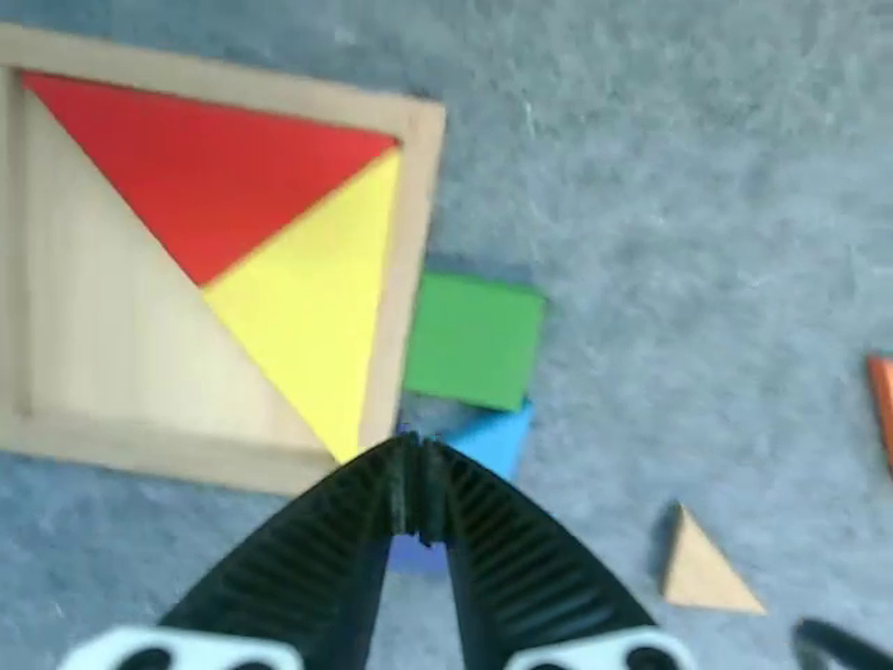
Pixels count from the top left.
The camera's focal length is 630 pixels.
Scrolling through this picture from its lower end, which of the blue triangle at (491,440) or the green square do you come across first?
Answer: the blue triangle
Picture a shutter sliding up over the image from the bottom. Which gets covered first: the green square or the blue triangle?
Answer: the blue triangle
